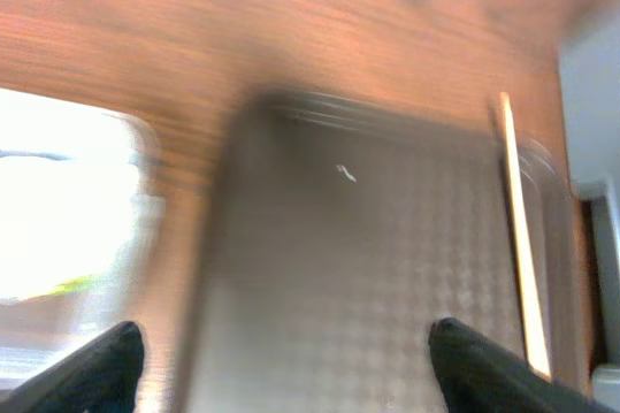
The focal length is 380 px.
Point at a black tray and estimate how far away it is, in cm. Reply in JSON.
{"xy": [358, 247], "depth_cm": 28.9}
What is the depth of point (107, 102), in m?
0.291
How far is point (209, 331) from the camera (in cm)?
25.7
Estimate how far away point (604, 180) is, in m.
0.305
